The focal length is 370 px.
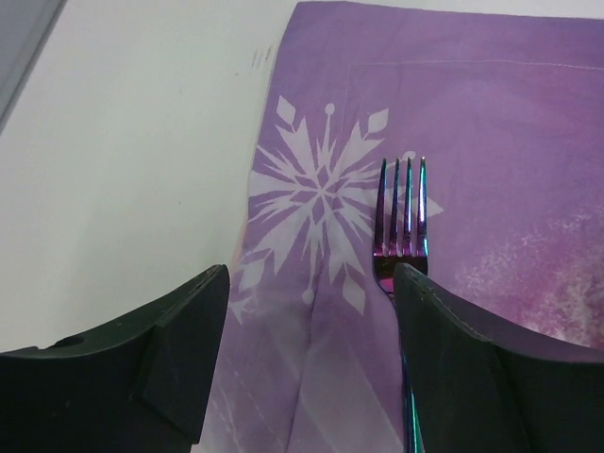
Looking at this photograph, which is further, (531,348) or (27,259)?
(27,259)

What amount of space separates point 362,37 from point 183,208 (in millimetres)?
160

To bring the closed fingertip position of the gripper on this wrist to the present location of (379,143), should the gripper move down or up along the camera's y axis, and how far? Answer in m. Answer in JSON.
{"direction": "up", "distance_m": 0.066}

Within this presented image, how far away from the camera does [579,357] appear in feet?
0.196

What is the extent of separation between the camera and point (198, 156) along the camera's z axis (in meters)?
0.217

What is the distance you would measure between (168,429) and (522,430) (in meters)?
0.078

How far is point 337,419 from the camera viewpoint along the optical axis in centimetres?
15.7

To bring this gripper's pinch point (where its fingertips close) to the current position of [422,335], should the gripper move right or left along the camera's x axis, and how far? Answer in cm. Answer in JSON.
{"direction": "right", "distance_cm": 3.4}

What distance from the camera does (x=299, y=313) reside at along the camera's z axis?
0.175 metres

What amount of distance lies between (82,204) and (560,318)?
0.255 metres

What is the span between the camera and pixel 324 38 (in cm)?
24.4

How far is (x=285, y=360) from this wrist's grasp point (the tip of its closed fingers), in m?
0.047

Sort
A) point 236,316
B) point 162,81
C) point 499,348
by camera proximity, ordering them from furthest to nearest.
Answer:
point 162,81, point 236,316, point 499,348

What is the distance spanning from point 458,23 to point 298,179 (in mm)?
155

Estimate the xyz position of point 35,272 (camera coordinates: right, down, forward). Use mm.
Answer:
(-147, 24, 197)

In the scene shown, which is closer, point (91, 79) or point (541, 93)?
point (541, 93)

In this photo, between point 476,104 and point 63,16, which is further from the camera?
point 63,16

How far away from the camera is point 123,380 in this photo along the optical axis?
0.069 metres

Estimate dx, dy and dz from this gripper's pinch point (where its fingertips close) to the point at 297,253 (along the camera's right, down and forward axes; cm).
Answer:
(-0.6, -0.6, 3.8)

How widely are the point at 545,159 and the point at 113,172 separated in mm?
245

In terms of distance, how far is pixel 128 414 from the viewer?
0.072 meters

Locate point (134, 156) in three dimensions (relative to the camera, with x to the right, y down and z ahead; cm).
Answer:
(-10.4, -4.3, 22.2)

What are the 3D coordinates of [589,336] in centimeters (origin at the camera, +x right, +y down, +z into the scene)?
(12.5, 4.9, 16.2)

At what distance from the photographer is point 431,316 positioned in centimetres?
10.2

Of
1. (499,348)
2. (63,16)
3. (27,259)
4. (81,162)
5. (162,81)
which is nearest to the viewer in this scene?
(499,348)

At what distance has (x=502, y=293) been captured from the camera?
0.172m

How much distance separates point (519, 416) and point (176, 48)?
0.279 meters
